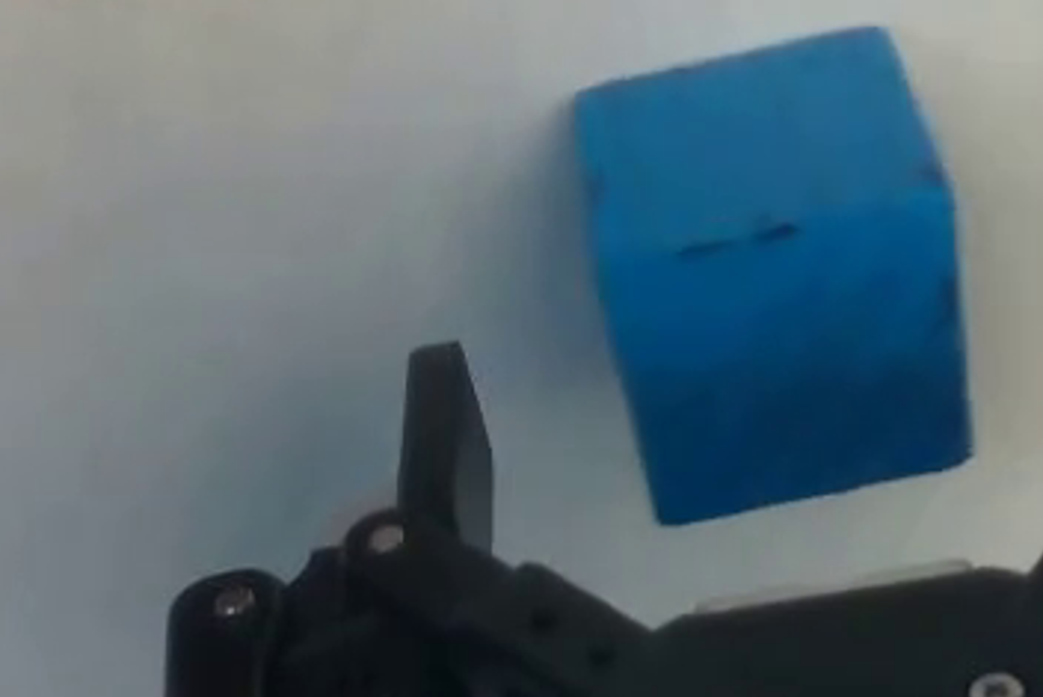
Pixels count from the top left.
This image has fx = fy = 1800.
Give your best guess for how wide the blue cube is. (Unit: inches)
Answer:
roughly 1.9 inches
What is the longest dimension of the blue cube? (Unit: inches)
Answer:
roughly 2.7 inches
